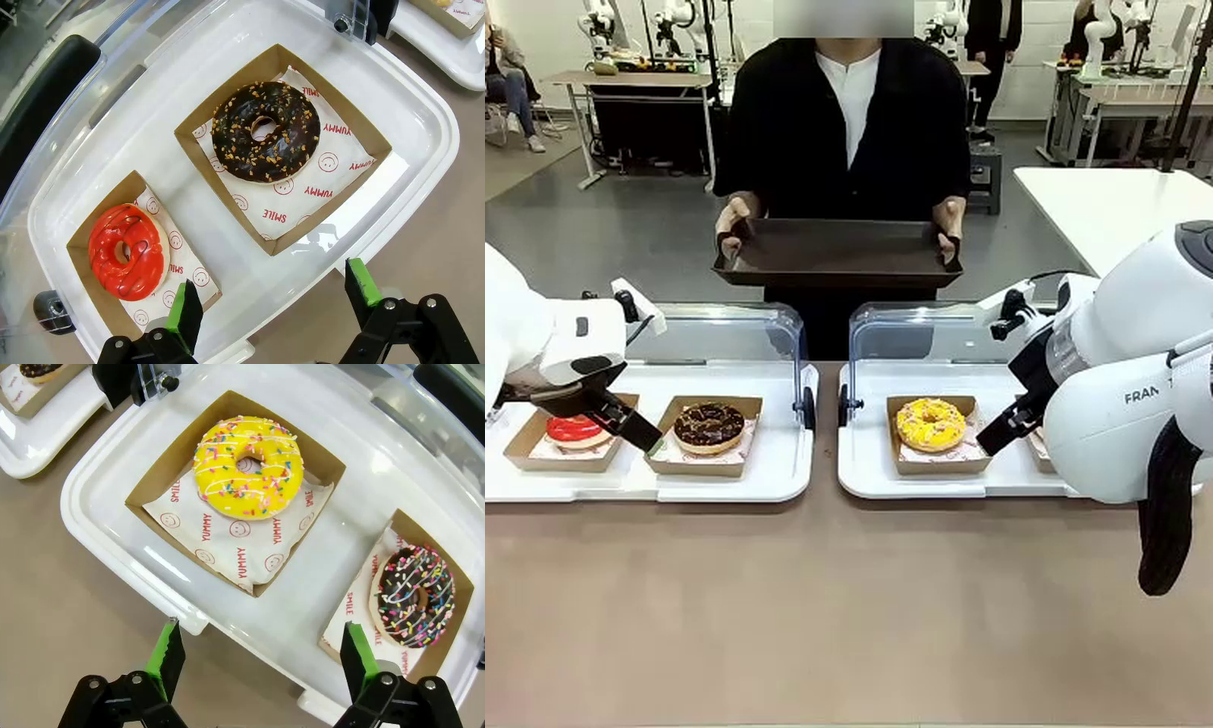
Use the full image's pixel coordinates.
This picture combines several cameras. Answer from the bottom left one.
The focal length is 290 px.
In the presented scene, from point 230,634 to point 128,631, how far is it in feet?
0.30

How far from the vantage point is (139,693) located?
0.281 feet

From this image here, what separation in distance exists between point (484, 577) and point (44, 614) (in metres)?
0.49

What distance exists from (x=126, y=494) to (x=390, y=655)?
0.29m

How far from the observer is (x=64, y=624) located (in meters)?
0.23

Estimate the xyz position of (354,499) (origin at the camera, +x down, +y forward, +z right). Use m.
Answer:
(-0.046, 0.268, 0.109)

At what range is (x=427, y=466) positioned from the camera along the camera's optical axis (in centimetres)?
28.5

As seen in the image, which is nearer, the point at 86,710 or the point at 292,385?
the point at 86,710

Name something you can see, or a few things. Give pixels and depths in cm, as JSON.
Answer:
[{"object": "yellow sprinkled donut", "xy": [248, 467], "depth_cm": 25.2}, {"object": "chocolate sprinkled donut", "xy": [415, 594], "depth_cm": 22.2}]

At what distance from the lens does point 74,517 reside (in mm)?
222

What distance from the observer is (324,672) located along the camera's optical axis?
0.23 meters

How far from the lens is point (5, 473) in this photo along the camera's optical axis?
0.25 m

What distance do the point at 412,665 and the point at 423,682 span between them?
0.670 ft

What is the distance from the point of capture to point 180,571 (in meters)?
0.24

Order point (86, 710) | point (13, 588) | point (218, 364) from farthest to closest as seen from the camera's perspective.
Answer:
point (218, 364) > point (13, 588) > point (86, 710)

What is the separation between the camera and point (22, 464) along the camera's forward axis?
0.745 feet

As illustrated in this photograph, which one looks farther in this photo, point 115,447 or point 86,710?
point 115,447

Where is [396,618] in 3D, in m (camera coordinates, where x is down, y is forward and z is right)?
(0.060, 0.214, 0.127)
